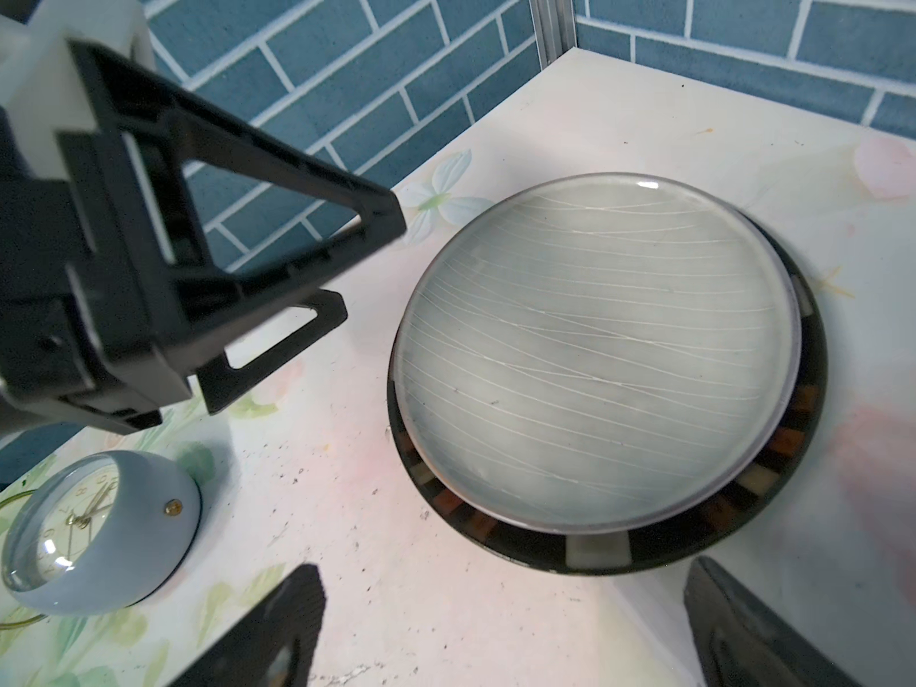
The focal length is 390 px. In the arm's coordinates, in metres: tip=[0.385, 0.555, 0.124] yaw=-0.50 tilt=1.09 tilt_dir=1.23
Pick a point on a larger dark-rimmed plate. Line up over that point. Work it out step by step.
Larger dark-rimmed plate: at (593, 550)
Spot straight below the gripper: (559, 608)
Error right in the image ≈ 0.020 m
Error up in the image ≈ 0.018 m
Image right, in the arm's axes = (cos(yaw), sin(yaw)) = (cos(-0.50), sin(-0.50)) = (0.878, -0.479)
Image up, in the arm's axes = (-sin(yaw), cos(yaw)) = (0.479, 0.878)
Move = error right × image right + error up × image up = 0.020 × (0.878, -0.479) + 0.018 × (0.479, 0.878) = (0.026, 0.006) m
Goal = tip + move = (0.385, 0.555) + (0.026, 0.006) = (0.411, 0.561) m
Length of the move = √(0.026² + 0.006²) = 0.027 m
Lined up to begin with (within 0.02 m)? 0.027 ≥ 0.02, so no
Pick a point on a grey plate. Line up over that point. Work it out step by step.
Grey plate: at (593, 351)
Spot straight below the gripper: (559, 608)
Error right in the image ≈ 0.033 m
Error up in the image ≈ 0.110 m
Image right, in the arm's axes = (cos(yaw), sin(yaw)) = (cos(-0.50), sin(-0.50)) = (0.878, -0.479)
Image up, in the arm's axes = (-sin(yaw), cos(yaw)) = (0.479, 0.878)
Move = error right × image right + error up × image up = 0.033 × (0.878, -0.479) + 0.110 × (0.479, 0.878) = (0.082, 0.081) m
Goal = tip + move = (0.385, 0.555) + (0.082, 0.081) = (0.467, 0.636) m
Length of the move = √(0.082² + 0.081²) = 0.115 m
Lined up to begin with (within 0.02 m)? 0.115 ≥ 0.02, so no
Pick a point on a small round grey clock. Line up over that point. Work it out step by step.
Small round grey clock: at (106, 536)
Spot straight below the gripper: (559, 608)
Error right in the image ≈ -0.239 m
Error up in the image ≈ 0.035 m
Image right, in the arm's axes = (cos(yaw), sin(yaw)) = (cos(-0.50), sin(-0.50)) = (0.878, -0.479)
Image up, in the arm's axes = (-sin(yaw), cos(yaw)) = (0.479, 0.878)
Move = error right × image right + error up × image up = -0.239 × (0.878, -0.479) + 0.035 × (0.479, 0.878) = (-0.193, 0.145) m
Goal = tip + move = (0.385, 0.555) + (-0.193, 0.145) = (0.192, 0.700) m
Length of the move = √((-0.193)² + 0.145²) = 0.241 m
Lined up to begin with (within 0.02 m)? 0.241 ≥ 0.02, so no
